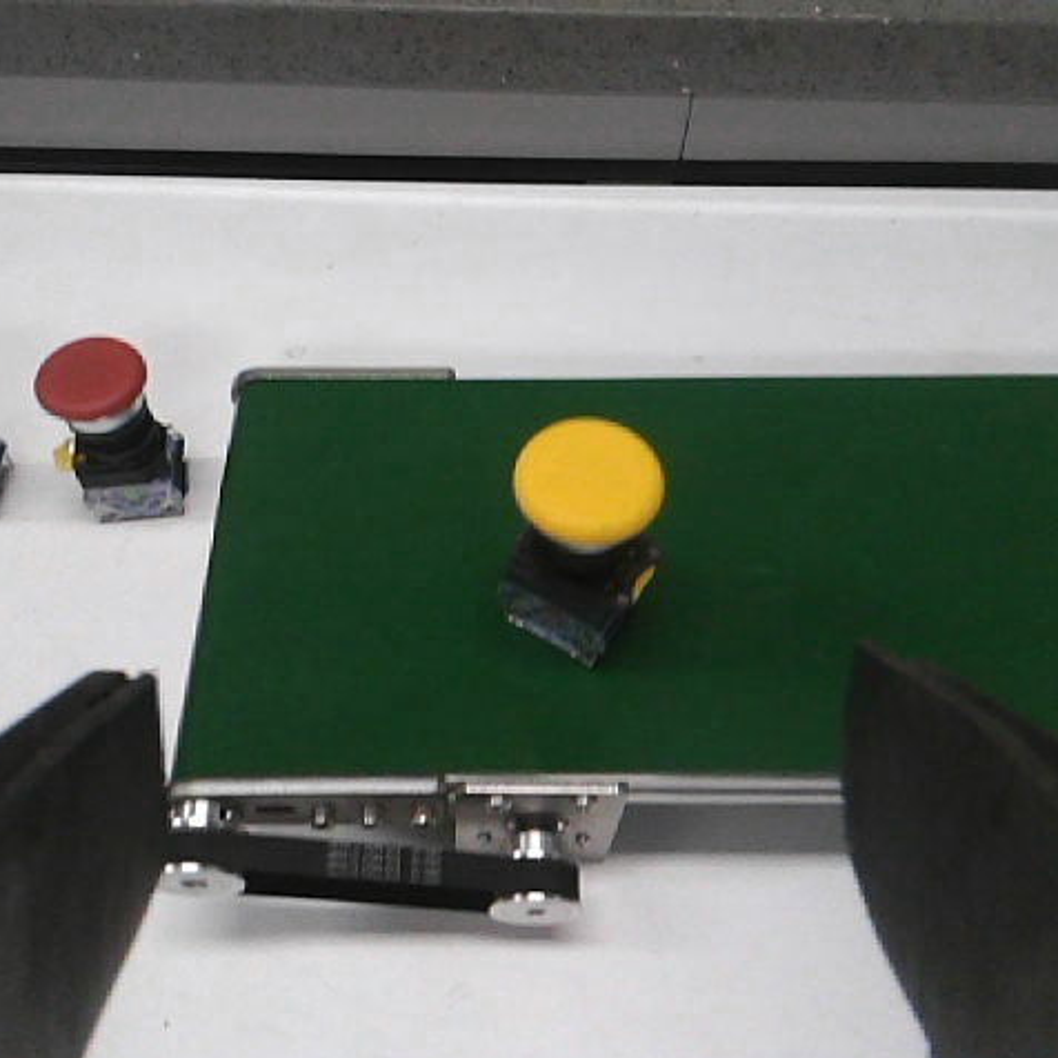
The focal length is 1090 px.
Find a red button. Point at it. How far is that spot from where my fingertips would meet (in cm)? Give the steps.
Where the fingertips would meet: pixel (496, 799), depth ≈ 11.6 cm
Red button: pixel (90, 378), depth ≈ 38.2 cm
Forward = object depth − fingertip depth = 38.2 − 11.6 = 26.6 cm
Right of the fingertips ≈ -14.2 cm
Down from the fingertips ≈ -7.1 cm
Total distance = √(forward² + right² + down²) = √(26.6² + (-14.2)² + (-7.1)²) = 31.0 cm
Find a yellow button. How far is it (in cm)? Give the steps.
Location: (590, 483)
Edge pixels: (514, 484), (663, 484)
Apparent size = 663 − 514 = 149 px
Actual size ≈ 3.9 cm
Depth = focal length × actual size / apparent size = 1090 × 3.9 / 149 = 28.5 cm
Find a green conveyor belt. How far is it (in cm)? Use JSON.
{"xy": [1003, 527], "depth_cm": 35.6}
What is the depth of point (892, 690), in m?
0.106
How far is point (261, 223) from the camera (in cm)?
53.5
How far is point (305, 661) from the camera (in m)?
0.329
